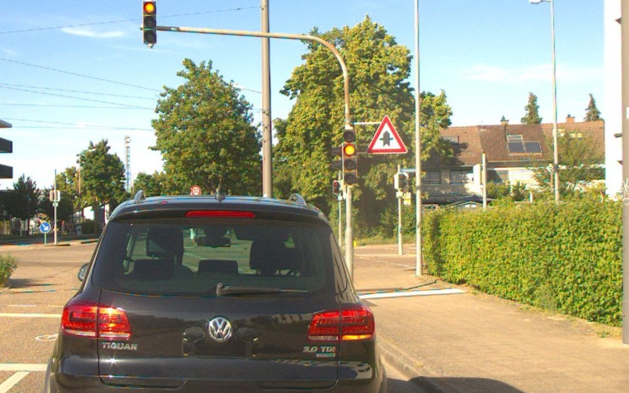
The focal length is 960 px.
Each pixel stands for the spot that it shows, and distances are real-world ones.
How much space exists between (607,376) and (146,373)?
18.4 ft

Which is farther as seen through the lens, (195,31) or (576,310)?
(195,31)

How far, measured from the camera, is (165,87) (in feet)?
224

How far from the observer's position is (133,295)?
470cm

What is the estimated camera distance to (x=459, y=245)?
2048 centimetres

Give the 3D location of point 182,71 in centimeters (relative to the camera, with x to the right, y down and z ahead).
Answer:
(-959, -867, 6958)

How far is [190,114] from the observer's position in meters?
67.0

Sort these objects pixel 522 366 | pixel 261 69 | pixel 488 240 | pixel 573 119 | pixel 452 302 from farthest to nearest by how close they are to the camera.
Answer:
1. pixel 573 119
2. pixel 261 69
3. pixel 488 240
4. pixel 452 302
5. pixel 522 366

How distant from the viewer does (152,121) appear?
233 feet

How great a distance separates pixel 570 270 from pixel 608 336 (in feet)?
8.30

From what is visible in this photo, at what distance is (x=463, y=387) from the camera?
339 inches

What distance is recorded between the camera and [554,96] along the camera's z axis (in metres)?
32.4

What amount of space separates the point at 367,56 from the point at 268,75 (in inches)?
210

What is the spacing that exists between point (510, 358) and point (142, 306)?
6353mm

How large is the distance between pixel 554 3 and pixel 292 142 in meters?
21.6

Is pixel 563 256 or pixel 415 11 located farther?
pixel 415 11

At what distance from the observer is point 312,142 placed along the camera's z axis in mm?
50180

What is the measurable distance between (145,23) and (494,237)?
25.8 ft

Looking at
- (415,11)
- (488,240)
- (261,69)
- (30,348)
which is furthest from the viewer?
(261,69)

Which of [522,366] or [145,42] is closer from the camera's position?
[522,366]

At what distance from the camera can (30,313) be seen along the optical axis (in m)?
15.5

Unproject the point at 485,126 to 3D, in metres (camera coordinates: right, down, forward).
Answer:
(13.61, -5.32, 78.33)

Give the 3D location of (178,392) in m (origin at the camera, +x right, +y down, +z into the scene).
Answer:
(-0.62, 0.86, 4.36)
